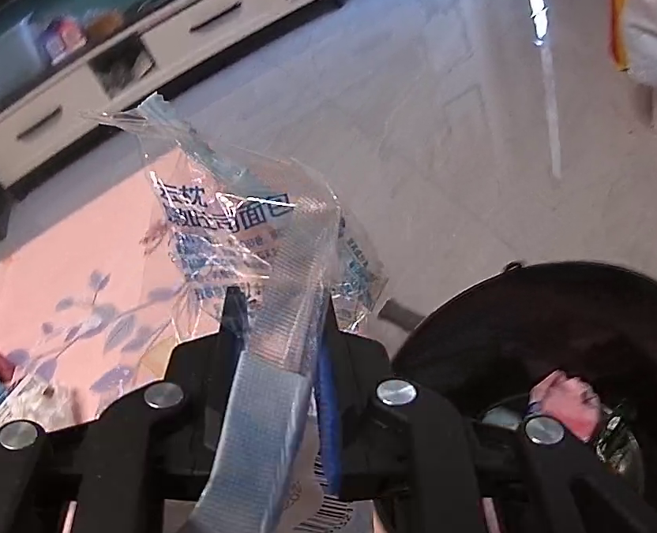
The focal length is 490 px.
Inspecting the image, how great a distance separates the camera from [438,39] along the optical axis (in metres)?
1.443

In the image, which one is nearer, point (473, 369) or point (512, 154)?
point (473, 369)

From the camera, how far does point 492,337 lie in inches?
13.94

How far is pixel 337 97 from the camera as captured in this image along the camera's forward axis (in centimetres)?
141.3

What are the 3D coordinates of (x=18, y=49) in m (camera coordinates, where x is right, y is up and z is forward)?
(-1.228, 0.819, 1.496)

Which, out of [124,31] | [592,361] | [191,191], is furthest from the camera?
[124,31]

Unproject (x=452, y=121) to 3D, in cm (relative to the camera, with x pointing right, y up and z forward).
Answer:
(31.7, 35.4, 115.4)

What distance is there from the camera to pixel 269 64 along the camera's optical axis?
176.4 centimetres

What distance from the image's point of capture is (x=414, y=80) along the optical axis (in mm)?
1335

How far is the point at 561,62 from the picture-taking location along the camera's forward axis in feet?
3.735

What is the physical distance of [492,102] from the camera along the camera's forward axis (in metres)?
1.143

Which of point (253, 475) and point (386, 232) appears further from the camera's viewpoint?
point (386, 232)

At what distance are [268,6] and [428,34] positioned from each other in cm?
72.6

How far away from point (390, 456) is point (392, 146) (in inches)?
45.13

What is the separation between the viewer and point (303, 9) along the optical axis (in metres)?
1.927

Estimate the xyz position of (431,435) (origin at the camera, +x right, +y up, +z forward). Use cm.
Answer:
(1.7, -2.7, 7.4)

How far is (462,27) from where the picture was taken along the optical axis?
144.8 cm

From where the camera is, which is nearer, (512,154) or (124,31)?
(512,154)

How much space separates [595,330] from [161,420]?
339mm

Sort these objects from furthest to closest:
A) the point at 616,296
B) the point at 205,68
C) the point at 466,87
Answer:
the point at 205,68
the point at 466,87
the point at 616,296

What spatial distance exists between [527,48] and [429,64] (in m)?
0.308

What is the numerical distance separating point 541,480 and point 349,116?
1.338 m

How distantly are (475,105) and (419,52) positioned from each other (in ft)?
1.308
